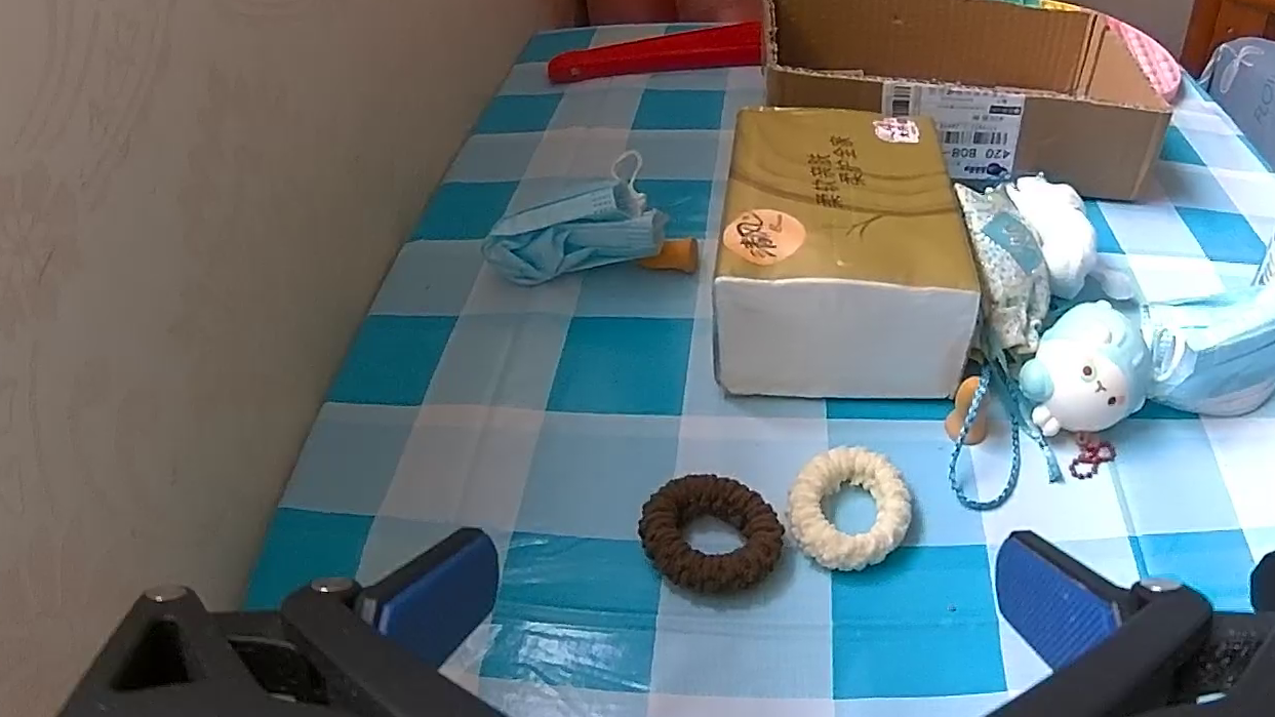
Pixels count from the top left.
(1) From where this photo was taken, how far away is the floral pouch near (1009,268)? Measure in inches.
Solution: I'd say 11.8 in.
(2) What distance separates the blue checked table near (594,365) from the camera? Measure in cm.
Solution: Roughly 32.0 cm from the viewpoint.
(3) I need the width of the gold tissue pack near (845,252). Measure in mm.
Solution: Around 97 mm, I'd say.
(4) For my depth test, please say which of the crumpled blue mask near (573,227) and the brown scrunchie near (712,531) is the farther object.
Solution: The crumpled blue mask is more distant.
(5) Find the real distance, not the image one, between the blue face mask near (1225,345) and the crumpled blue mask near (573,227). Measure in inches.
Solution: About 11.1 in apart.
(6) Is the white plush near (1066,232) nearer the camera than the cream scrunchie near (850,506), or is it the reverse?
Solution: The cream scrunchie, by the look of it.
